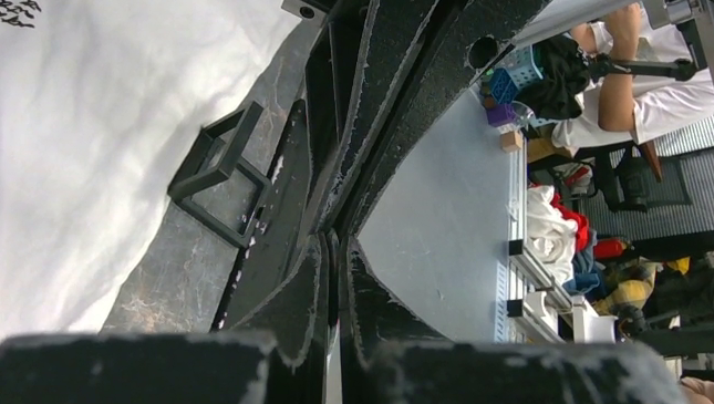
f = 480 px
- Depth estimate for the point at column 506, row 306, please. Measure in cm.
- Approximately 80.2 cm.
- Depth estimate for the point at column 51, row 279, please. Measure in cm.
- Approximately 28.2 cm.
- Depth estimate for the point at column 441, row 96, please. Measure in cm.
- Approximately 13.9 cm.
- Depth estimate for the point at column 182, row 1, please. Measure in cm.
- Approximately 40.0 cm.
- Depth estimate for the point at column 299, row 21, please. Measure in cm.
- Approximately 51.9 cm.
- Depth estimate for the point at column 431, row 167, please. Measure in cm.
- Approximately 69.4 cm.
